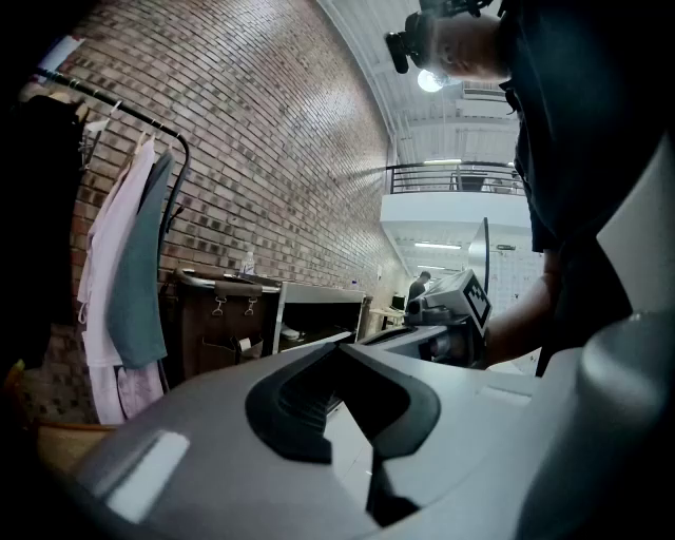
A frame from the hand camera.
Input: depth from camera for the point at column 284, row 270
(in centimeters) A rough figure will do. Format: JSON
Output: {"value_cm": 117}
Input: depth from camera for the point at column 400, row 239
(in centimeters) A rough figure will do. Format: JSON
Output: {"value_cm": 407}
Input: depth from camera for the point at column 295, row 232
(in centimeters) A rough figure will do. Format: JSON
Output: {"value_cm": 124}
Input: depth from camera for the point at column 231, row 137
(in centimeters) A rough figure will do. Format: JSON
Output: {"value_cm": 67}
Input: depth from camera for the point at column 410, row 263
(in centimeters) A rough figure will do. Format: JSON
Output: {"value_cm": 537}
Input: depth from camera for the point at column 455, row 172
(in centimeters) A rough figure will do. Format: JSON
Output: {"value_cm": 270}
